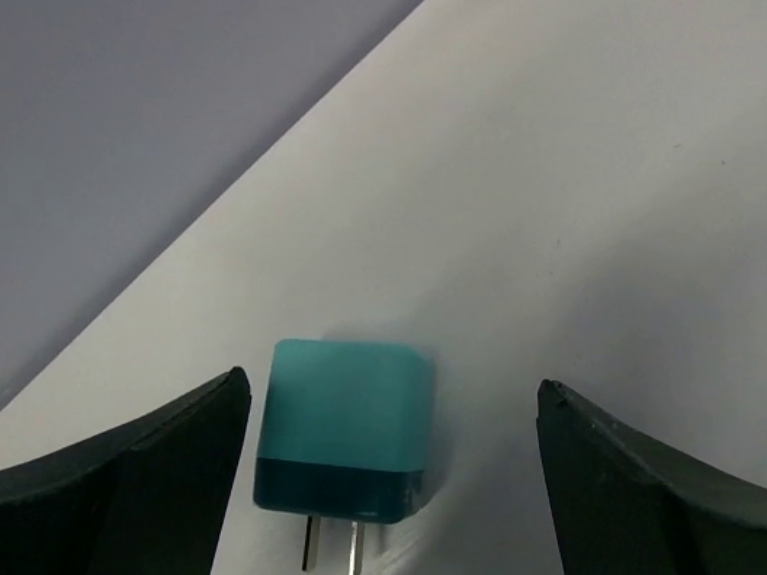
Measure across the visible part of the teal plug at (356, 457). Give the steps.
Real size ≈ 4.3 cm
Opposite edges: (259, 445), (425, 467)
Size in the image = √((425 - 259)² + (467 - 445)²) = 167 px
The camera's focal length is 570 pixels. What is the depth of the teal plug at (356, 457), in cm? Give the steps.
Depth = focal length × real size / size in the image = 570 × 4.3 / 167 = 14.7 cm
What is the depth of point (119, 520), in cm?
8.6
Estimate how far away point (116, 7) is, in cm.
12.9
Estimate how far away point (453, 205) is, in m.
0.17
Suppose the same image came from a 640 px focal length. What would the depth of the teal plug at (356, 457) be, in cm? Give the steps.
Depth = focal length × real size / size in the image = 640 × 4.3 / 167 = 16.5 cm
